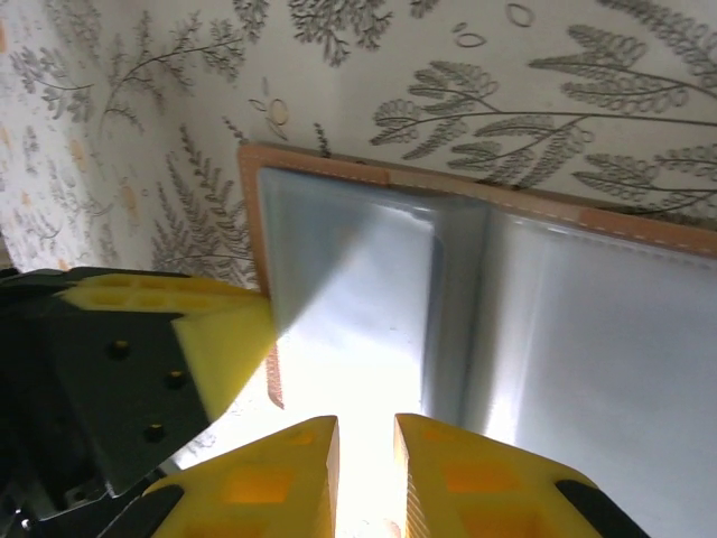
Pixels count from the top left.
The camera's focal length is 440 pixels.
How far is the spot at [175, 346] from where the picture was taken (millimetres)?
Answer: Roughly 123 millimetres.
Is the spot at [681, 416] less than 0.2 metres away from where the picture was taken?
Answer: yes
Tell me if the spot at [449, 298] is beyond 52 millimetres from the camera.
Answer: yes
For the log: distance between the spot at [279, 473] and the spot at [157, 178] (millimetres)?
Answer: Somewhere around 159 millimetres.
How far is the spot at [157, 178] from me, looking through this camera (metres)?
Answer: It's 0.19 metres away.
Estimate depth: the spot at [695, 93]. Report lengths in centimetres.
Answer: It's 7 centimetres away.
